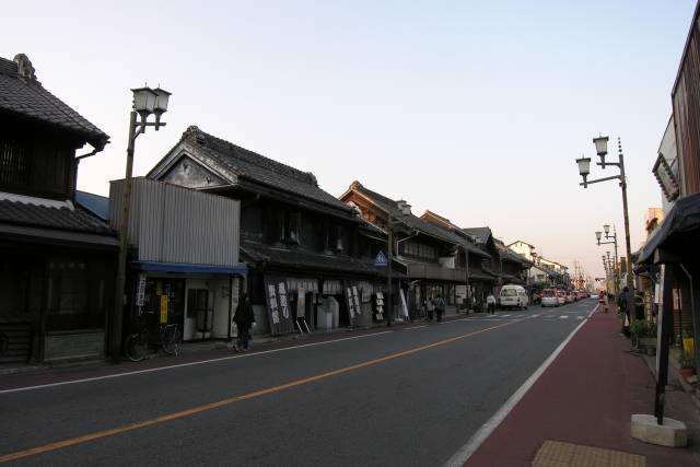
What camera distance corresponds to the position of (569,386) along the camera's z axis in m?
10.1

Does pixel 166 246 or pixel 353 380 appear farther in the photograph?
pixel 166 246

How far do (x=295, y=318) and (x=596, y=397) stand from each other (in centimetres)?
1558

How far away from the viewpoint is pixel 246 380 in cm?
1015

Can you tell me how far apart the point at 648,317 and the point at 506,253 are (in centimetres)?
5453

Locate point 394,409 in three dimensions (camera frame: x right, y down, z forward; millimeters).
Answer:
(653, 2598, 7699)

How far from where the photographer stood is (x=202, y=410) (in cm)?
740

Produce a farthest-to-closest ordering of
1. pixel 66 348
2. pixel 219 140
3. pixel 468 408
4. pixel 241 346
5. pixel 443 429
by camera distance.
pixel 219 140 → pixel 241 346 → pixel 66 348 → pixel 468 408 → pixel 443 429

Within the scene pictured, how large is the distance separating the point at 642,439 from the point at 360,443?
11.5 ft

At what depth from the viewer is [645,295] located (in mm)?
26797

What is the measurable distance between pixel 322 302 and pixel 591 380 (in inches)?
627

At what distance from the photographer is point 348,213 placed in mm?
29750

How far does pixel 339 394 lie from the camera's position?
8.74m

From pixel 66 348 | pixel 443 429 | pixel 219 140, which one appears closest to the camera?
pixel 443 429

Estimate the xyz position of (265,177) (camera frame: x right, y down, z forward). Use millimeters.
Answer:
(-4040, -2658, 24875)

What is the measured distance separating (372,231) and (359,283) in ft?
16.5

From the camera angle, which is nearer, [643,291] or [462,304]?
[643,291]

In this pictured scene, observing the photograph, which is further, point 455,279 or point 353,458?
point 455,279

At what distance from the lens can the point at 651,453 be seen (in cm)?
595

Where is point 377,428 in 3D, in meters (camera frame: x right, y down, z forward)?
(0.35, 2.47, 6.63)

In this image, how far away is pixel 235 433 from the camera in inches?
245

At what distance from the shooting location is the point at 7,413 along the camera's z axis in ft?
23.6

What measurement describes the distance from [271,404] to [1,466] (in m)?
3.64
